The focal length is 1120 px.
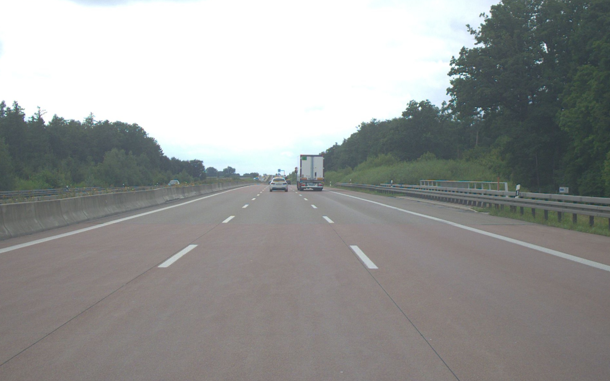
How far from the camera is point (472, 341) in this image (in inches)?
411

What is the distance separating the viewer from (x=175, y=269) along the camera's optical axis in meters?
18.1

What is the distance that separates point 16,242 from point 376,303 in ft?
45.0

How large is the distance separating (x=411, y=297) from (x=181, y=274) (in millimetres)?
4501

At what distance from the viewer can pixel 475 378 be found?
855 cm

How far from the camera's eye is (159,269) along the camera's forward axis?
1803 centimetres

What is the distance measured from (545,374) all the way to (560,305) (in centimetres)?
493

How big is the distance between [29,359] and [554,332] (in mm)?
5171

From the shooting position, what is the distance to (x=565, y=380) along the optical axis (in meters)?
8.53

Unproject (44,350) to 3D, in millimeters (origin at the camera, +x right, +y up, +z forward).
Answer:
(-2256, -1375, 9677)

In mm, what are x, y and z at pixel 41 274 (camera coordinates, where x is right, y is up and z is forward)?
(-4006, -1273, 17019)

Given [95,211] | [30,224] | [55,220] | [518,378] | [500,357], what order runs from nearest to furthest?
[518,378] → [500,357] → [30,224] → [55,220] → [95,211]

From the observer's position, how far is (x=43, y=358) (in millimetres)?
9356

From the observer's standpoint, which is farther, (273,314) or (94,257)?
(94,257)

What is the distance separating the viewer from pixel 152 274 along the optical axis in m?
17.1

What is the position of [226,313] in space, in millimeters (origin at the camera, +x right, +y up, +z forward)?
(-874, -1358, 12444)

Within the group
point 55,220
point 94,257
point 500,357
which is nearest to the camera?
point 500,357

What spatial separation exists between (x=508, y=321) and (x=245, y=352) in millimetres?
3510

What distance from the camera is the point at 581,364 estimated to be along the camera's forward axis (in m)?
9.17

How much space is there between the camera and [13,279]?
53.1 feet

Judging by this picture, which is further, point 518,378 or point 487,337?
point 487,337

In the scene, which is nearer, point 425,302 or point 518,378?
point 518,378

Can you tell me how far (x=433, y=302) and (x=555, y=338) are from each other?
10.7 feet
